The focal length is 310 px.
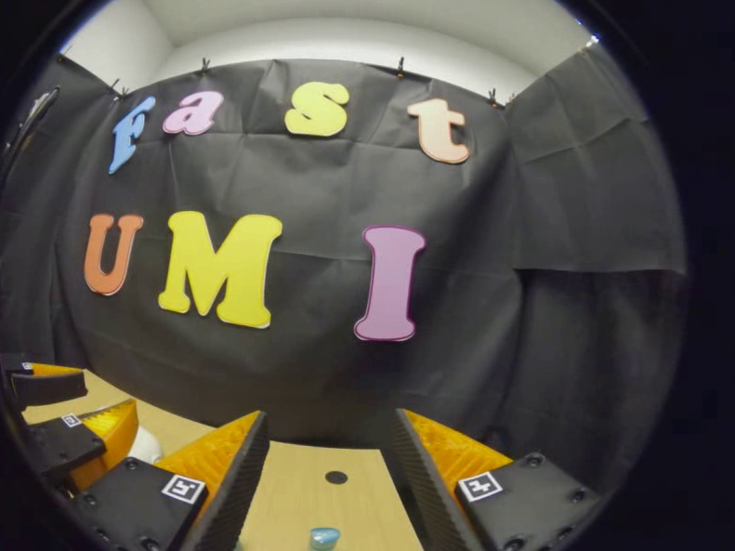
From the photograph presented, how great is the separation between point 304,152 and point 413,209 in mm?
351

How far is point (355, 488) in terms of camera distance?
0.552 metres

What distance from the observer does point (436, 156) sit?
0.838 m

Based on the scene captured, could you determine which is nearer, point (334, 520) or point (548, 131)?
point (334, 520)

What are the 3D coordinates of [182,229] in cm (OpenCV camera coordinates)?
(-50.3, -16.2, 72.9)

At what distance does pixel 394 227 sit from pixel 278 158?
393 mm

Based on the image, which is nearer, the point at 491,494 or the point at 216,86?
the point at 491,494

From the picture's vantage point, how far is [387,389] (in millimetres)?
759

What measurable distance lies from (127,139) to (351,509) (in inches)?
57.05

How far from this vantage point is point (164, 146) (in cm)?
75.3

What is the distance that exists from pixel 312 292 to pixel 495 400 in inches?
26.13

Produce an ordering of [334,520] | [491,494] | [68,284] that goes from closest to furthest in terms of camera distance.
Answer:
[491,494], [334,520], [68,284]

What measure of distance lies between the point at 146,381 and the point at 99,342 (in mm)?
250

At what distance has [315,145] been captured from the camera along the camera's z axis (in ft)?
2.619

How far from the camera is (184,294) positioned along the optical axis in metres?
0.711

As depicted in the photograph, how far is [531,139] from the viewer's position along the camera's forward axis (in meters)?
0.834

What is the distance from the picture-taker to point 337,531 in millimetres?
383

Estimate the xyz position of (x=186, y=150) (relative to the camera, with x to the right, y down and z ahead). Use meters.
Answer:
(-0.529, -0.454, 0.744)

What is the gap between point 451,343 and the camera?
796mm

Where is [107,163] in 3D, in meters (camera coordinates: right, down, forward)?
(-0.915, -0.511, 0.739)

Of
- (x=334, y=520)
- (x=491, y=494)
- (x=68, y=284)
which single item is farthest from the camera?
(x=68, y=284)

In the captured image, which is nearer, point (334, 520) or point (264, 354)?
point (334, 520)

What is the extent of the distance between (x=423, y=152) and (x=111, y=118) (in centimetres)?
121.8
